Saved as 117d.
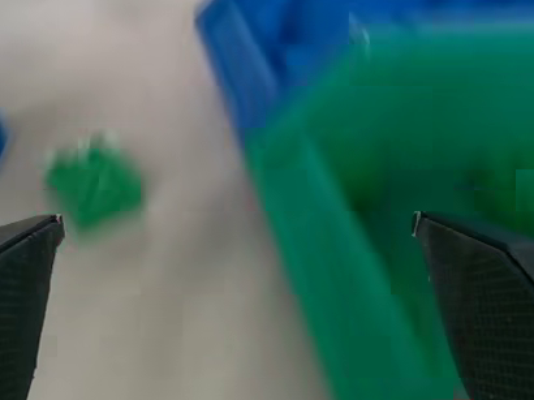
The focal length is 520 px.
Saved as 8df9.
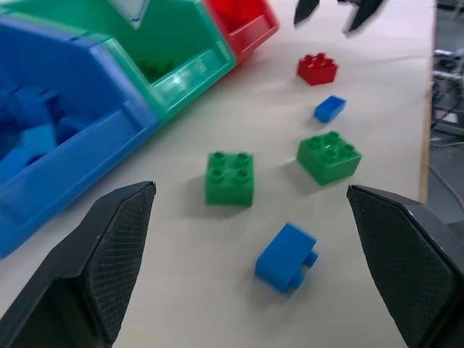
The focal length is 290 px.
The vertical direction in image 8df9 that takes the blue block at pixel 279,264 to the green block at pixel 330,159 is up.
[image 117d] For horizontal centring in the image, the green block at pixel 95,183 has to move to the right.
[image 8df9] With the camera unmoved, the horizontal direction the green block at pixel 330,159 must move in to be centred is left.
